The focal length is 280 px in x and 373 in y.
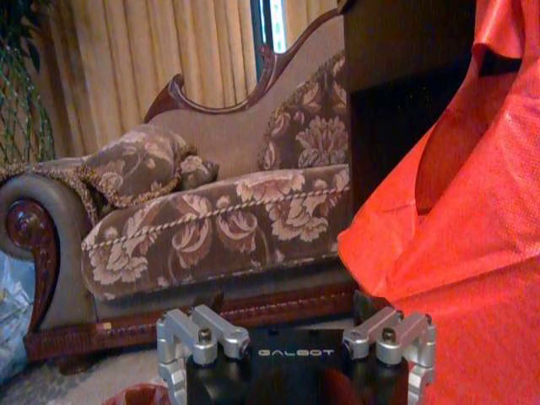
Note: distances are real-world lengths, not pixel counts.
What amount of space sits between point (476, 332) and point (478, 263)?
0.039 metres

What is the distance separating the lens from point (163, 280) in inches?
35.83

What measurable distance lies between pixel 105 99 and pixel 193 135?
108.4cm

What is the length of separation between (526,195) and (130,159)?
113.4 cm

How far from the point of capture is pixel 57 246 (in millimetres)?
959

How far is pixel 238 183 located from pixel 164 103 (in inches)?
43.16

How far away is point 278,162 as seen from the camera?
1.491 m

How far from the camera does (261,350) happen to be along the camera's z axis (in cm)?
13.6

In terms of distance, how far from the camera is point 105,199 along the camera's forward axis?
3.356ft

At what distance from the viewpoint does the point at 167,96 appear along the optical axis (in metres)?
1.800

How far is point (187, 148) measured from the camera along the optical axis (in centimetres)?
164.5

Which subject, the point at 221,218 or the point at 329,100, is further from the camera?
the point at 329,100

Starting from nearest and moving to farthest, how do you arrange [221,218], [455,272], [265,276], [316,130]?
[455,272] < [221,218] < [265,276] < [316,130]

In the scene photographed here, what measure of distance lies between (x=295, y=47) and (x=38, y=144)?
70.62 inches

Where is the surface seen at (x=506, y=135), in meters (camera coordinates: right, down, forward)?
(0.155, -0.036, 0.180)

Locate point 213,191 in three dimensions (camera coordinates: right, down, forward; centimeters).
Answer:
(-20.5, -4.0, 95.1)

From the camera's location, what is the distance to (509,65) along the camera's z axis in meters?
0.191

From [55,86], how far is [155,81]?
2.695 feet

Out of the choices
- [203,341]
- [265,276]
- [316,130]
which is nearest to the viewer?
[203,341]

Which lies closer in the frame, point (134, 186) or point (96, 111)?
point (134, 186)

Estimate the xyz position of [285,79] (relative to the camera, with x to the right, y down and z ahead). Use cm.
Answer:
(8.6, -62.1, 177.7)

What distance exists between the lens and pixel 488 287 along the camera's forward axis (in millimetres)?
195

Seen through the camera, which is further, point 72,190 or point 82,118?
point 82,118
